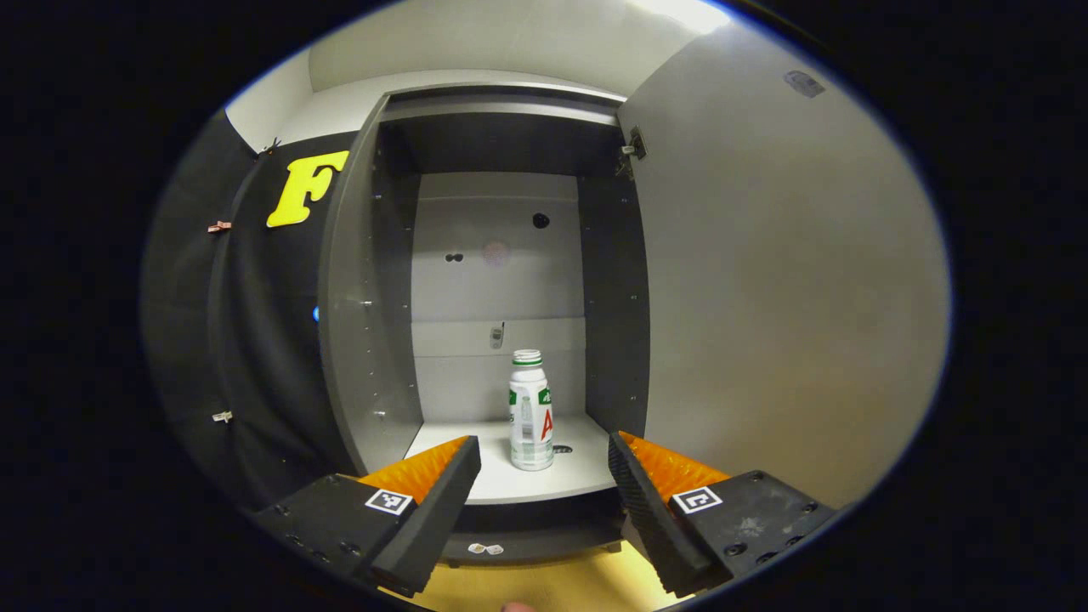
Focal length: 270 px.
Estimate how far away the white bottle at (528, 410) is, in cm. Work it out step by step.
True span ~ 5.4 cm
Edges: (510, 411), (552, 409)
Apparent span = sqrt((552 - 510)**2 + (411 - 409)**2) = 42 px
Depth = focal length * true span / apparent span = 270 * 5.4 / 42 = 34.7 cm
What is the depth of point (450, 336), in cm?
50.3
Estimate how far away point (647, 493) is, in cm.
7.6
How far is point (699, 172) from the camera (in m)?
0.186
